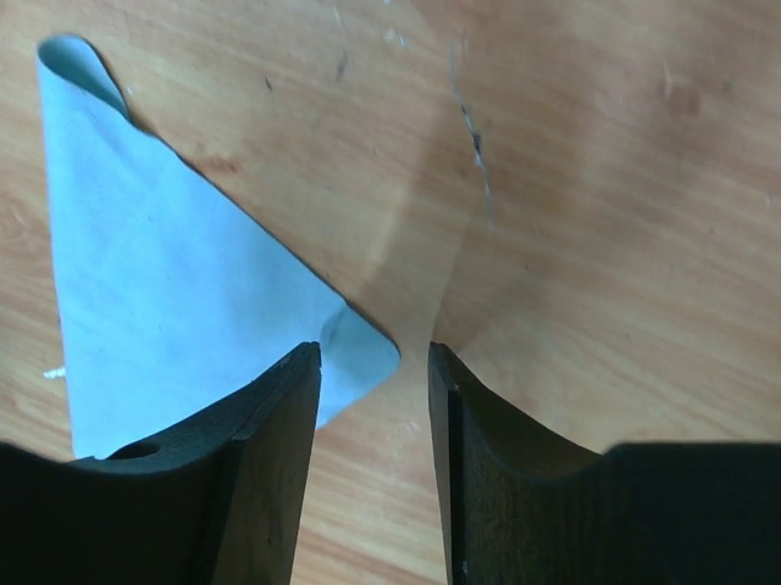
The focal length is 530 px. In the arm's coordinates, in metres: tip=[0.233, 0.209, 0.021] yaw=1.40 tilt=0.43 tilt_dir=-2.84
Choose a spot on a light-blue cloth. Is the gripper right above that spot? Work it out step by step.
Light-blue cloth: pixel (190, 301)
Spot straight below the gripper: (376, 346)
Offset right in the image ~ -0.058 m
Offset up in the image ~ 0.009 m
Image right, in the arm's axes = (cos(yaw), sin(yaw)) = (cos(1.40), sin(1.40)) = (0.170, 0.985)
Image up, in the arm's axes = (-sin(yaw), cos(yaw)) = (-0.985, 0.170)
Move = offset right * image right + offset up * image up = -0.058 * (0.170, 0.985) + 0.009 * (-0.985, 0.170) = (-0.019, -0.056) m
Goal = tip + move = (0.233, 0.209) + (-0.019, -0.056) = (0.214, 0.153) m
Length of the move = sqrt((-0.019)**2 + (-0.056)**2) = 0.059 m
Lined up (within 0.02 m)? 0.059 >= 0.02, so no
